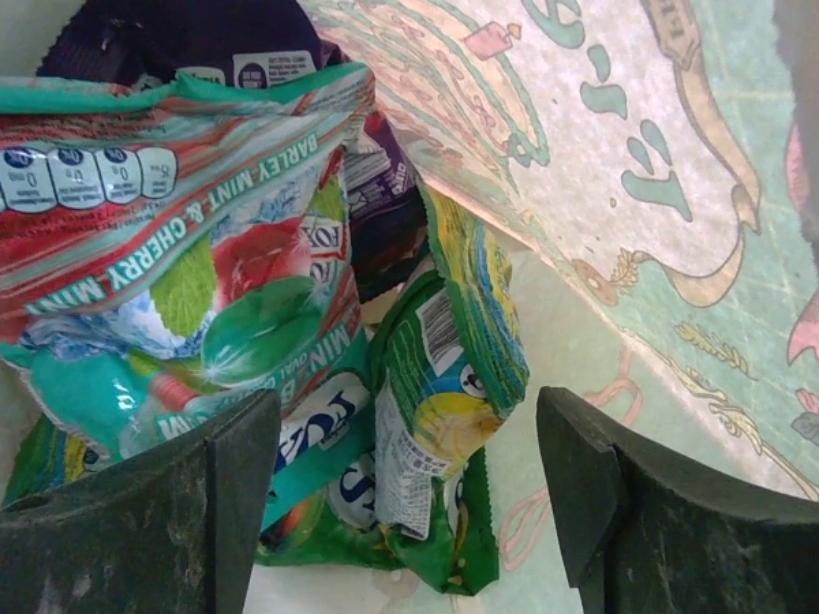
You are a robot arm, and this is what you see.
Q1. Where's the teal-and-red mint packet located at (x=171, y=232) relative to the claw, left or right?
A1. Left

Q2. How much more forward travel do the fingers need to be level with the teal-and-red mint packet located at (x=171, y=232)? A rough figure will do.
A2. 3 cm

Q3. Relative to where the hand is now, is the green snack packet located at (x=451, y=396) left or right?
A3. Right

